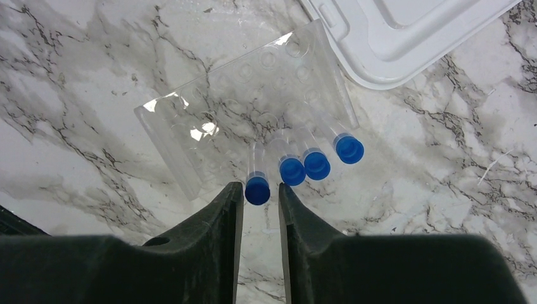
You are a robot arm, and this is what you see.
- Is it wrong to say that the lid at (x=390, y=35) sits left of the blue cap at (x=258, y=191) from the camera's point of view?
= yes
- If a visual-servo error is the blue cap at (x=258, y=191)'s pixel position minus the lid's, does the x part of that error point left or right?
= left
- Ranking the objects by how close they appear to the image's bottom edge, closest first, does the lid rank above the blue cap at (x=258, y=191)?
= no
- Scanning this photo from top to bottom, which of the lid or the blue cap at (x=258, y=191) do you reach last?
= the blue cap
